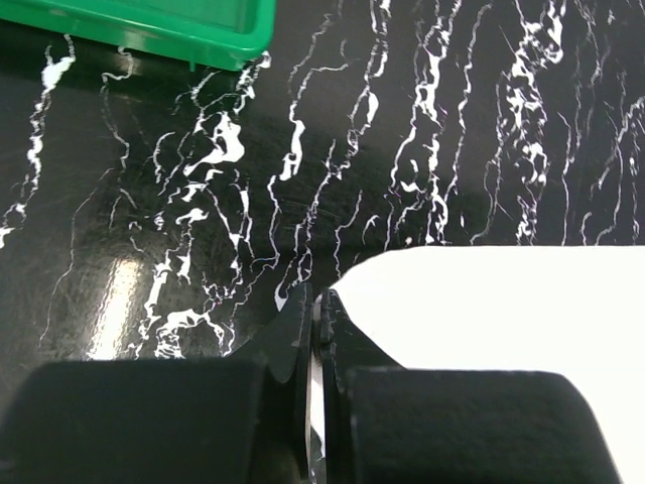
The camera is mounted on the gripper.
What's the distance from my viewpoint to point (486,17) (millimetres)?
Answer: about 385 millimetres
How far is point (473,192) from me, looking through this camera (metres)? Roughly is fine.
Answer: about 0.37 metres
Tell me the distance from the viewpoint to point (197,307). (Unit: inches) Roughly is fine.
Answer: about 12 inches
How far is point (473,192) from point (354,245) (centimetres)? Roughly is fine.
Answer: about 13 centimetres
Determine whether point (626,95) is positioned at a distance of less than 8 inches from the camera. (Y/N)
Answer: N
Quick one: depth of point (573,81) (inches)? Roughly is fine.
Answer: about 16 inches
